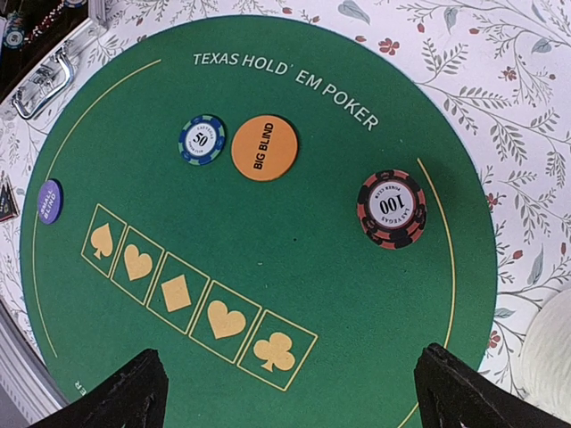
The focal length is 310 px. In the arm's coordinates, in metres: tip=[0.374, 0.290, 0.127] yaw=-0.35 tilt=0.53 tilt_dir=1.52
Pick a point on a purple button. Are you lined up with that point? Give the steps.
Purple button: at (50, 200)
Going straight down, the gripper lands at: (319, 297)
Error right in the image ≈ -0.273 m
Error up in the image ≈ 0.083 m
Image right, in the arm's axes = (cos(yaw), sin(yaw)) = (cos(-0.35), sin(-0.35)) = (0.939, -0.343)
Image up, in the arm's axes = (-sin(yaw), cos(yaw)) = (0.343, 0.939)
Move = error right × image right + error up × image up = -0.273 × (0.939, -0.343) + 0.083 × (0.343, 0.939) = (-0.228, 0.172) m
New position = tip + move = (0.374, 0.290) + (-0.228, 0.172) = (0.146, 0.462) m
Distance to move = √((-0.228)² + 0.172²) = 0.286 m
Lined up (within 0.02 m)? 0.286 ≥ 0.02, so no
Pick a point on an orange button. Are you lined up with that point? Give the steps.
Orange button: at (264, 144)
Going straight down, the gripper lands at: (319, 297)
Error right in the image ≈ -0.034 m
Error up in the image ≈ 0.109 m
Image right, in the arm's axes = (cos(yaw), sin(yaw)) = (cos(-0.35), sin(-0.35)) = (0.939, -0.343)
Image up, in the arm's axes = (-sin(yaw), cos(yaw)) = (0.343, 0.939)
Move = error right × image right + error up × image up = -0.034 × (0.939, -0.343) + 0.109 × (0.343, 0.939) = (0.005, 0.114) m
New position = tip + move = (0.374, 0.290) + (0.005, 0.114) = (0.379, 0.404) m
Distance to move = √(0.005² + 0.114²) = 0.114 m
Lined up (within 0.02 m)? 0.114 ≥ 0.02, so no
